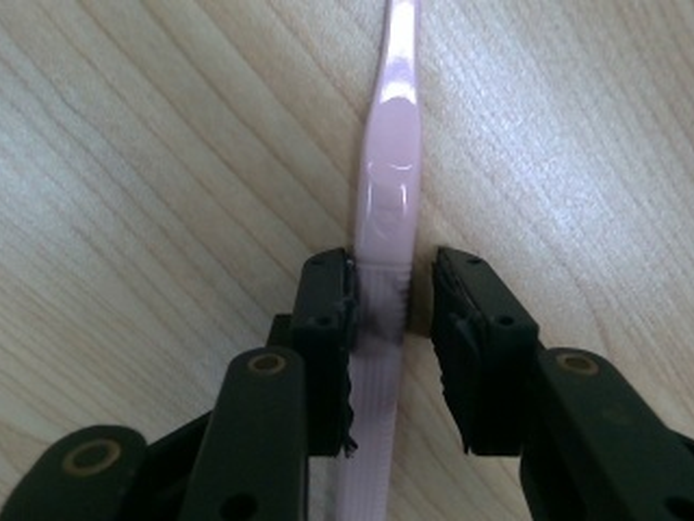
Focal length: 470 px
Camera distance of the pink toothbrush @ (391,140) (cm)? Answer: 8.8 cm
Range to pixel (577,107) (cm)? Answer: 9.7 cm
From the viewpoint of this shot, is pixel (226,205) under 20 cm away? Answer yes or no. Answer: yes
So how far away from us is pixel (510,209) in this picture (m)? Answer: 0.102 m
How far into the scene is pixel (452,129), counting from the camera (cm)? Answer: 9.9 cm
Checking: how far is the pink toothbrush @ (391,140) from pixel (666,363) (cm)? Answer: 8.5 cm
